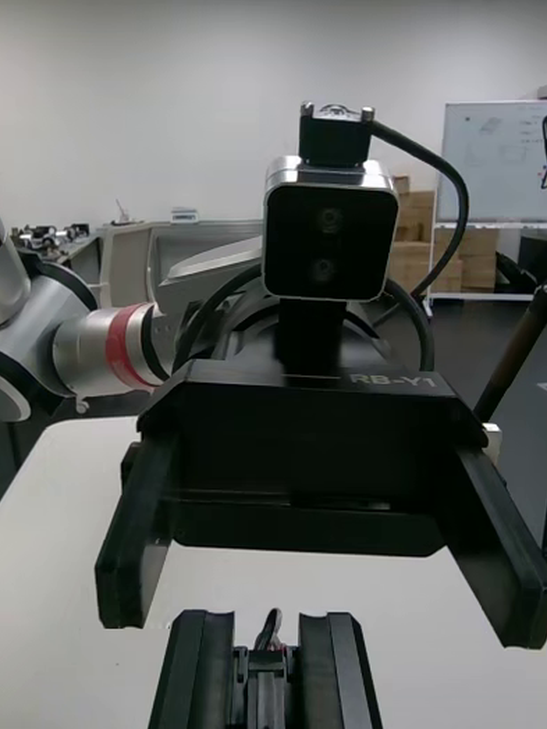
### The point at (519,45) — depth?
About 4.97 m.

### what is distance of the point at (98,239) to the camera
About 4.96 m.

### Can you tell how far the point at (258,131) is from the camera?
About 5.00 m.

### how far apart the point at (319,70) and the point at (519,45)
About 1.87 m.

